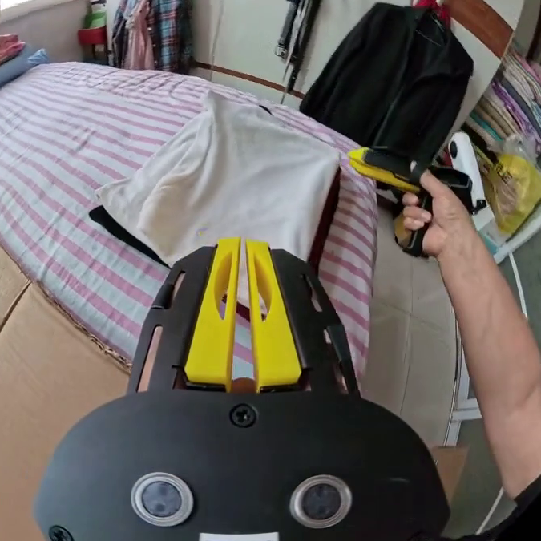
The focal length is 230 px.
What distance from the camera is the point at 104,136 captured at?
46.2 cm

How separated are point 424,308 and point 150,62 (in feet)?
9.080

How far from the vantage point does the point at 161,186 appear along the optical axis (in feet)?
1.027

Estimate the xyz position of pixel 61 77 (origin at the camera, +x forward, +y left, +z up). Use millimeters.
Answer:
(543, 1077, 1000)

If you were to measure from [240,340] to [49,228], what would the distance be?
18.15 inches

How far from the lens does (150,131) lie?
1.666ft

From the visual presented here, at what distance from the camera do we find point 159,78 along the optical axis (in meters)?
0.649

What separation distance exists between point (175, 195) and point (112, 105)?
639 millimetres

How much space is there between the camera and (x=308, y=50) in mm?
1025

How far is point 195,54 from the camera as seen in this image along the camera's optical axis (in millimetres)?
1143

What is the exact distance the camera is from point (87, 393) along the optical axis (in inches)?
9.71

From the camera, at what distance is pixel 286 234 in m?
0.337

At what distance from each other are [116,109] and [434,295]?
2373 millimetres

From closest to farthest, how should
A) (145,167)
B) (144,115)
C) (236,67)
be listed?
(145,167) < (144,115) < (236,67)

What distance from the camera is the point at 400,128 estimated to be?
3.636ft

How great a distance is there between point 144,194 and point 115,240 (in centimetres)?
11.9

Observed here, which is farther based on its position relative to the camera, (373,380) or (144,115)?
(373,380)

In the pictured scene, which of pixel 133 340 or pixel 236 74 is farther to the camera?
pixel 236 74

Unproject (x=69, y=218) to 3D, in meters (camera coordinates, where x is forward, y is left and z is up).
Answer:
(0.348, 0.427, 0.100)

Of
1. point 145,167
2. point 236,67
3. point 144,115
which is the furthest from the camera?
point 236,67

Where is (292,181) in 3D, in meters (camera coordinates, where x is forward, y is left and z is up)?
(0.390, -0.042, 0.160)

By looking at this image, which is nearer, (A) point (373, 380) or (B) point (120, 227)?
(B) point (120, 227)

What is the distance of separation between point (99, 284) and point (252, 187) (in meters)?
0.324
